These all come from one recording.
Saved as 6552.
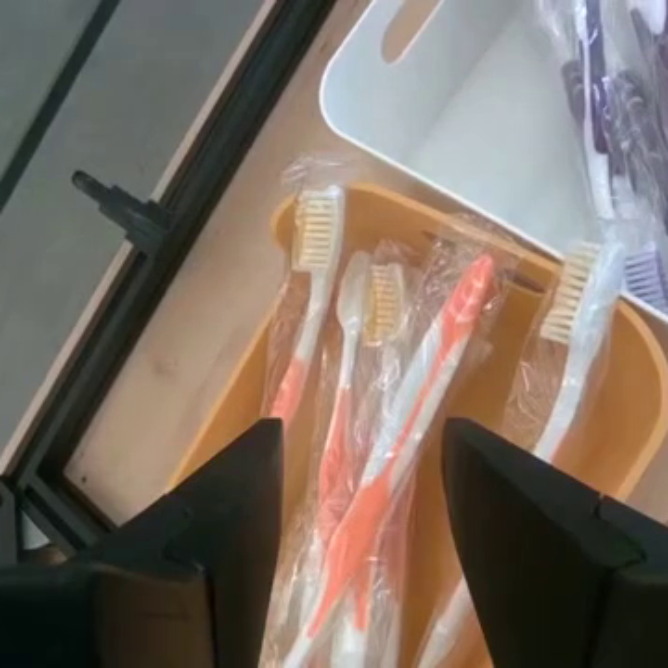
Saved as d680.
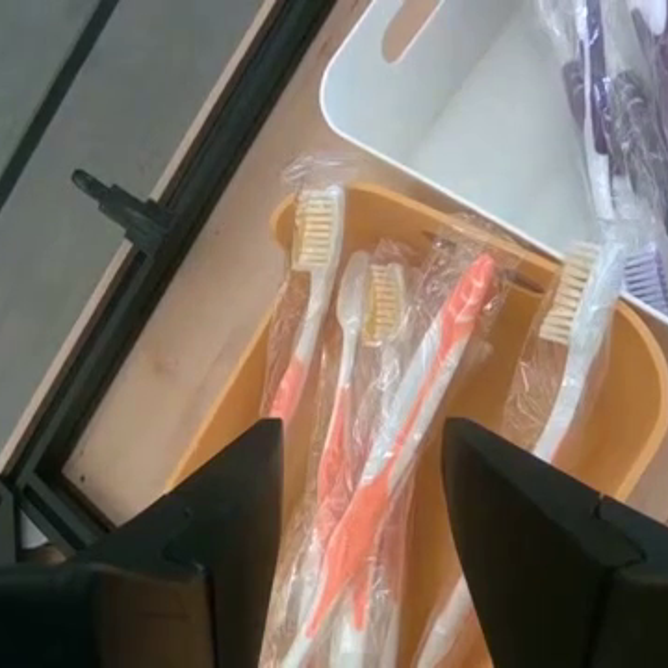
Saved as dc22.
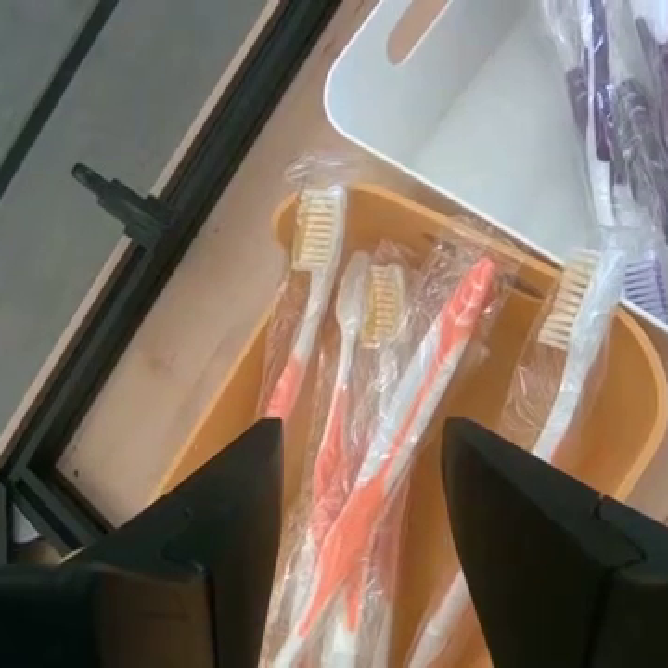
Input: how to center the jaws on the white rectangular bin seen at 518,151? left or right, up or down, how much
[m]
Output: 0.078 right, 0.043 up
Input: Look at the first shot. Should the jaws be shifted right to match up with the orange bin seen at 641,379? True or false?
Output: True
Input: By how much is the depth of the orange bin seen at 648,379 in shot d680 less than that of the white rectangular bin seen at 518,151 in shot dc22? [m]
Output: 0.104
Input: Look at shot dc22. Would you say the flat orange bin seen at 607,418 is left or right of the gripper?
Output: right
